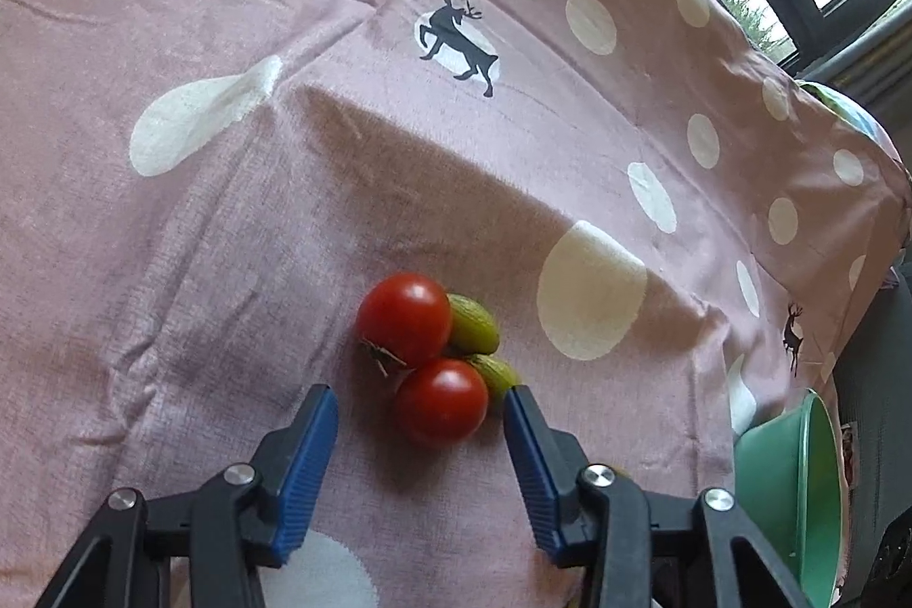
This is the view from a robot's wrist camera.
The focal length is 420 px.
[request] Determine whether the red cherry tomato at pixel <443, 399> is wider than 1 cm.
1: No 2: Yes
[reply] 2: Yes
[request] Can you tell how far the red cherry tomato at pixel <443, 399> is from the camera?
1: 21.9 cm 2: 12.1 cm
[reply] 2: 12.1 cm
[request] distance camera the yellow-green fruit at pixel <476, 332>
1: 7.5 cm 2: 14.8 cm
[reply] 2: 14.8 cm
